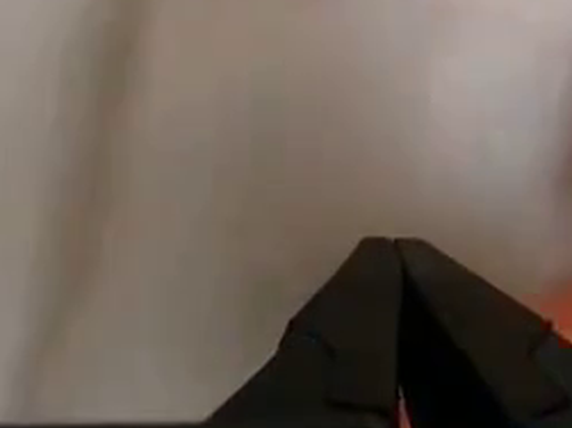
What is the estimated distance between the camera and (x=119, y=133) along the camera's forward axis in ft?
0.391

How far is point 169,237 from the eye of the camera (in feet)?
0.396

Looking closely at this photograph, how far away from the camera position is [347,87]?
0.116 meters

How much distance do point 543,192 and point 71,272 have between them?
0.077 m

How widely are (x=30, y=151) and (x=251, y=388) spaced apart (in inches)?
2.80

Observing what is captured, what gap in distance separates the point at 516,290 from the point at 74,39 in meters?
0.081

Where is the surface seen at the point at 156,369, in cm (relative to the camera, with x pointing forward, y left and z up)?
(12.4, 2.1, -2.5)

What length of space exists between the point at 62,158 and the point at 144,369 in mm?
37

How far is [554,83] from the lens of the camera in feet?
0.372

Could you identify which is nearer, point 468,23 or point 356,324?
point 356,324

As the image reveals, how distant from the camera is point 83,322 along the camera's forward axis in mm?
124

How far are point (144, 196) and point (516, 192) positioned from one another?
0.059 meters

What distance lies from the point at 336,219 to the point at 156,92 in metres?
0.035

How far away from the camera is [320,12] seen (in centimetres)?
11.4

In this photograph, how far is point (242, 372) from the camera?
0.123 metres

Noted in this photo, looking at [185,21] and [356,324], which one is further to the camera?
[185,21]

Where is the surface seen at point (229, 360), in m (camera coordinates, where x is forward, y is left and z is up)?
(0.123, 0.009, -0.023)

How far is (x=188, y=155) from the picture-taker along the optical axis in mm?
119

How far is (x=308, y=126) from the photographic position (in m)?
0.117

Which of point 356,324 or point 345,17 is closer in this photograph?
point 356,324

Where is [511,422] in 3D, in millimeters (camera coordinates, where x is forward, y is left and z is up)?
(60, -18, -17)
